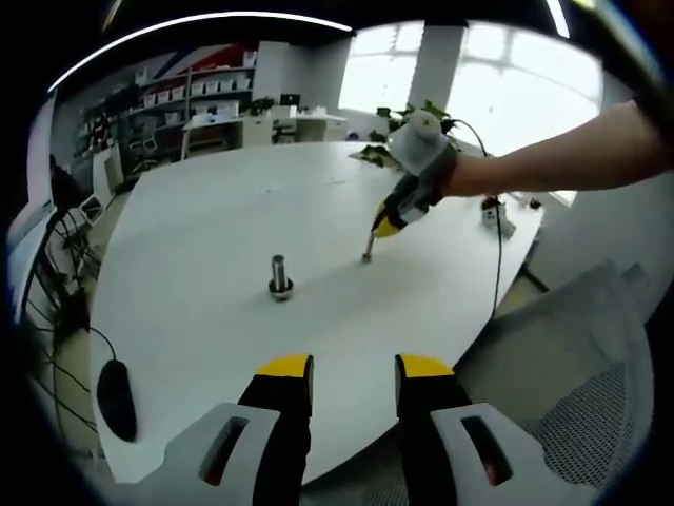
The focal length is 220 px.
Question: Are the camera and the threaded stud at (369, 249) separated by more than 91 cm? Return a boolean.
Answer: False

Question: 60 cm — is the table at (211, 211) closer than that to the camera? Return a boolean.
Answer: True

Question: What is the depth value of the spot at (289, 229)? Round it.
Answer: Relative to the camera, the spot at (289, 229) sits at a depth of 45 cm.

